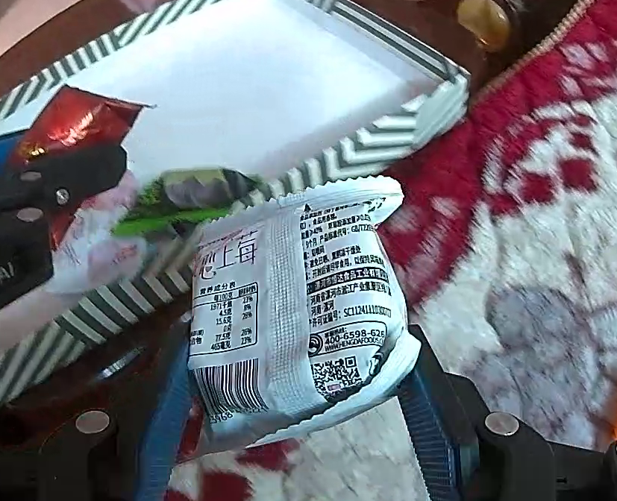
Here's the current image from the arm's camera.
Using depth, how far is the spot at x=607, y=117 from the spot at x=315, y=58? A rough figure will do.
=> 22 cm
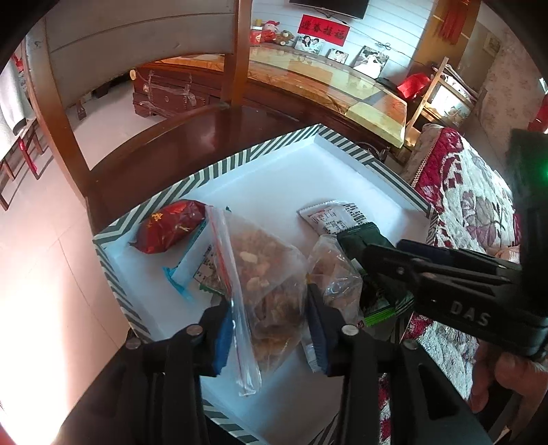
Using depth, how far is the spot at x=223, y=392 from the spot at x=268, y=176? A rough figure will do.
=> 22 cm
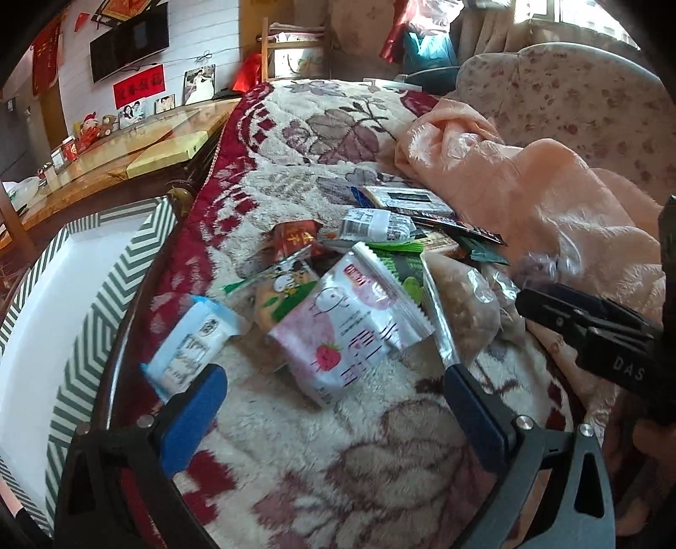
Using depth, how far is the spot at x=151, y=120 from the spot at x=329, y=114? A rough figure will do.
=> 146 cm
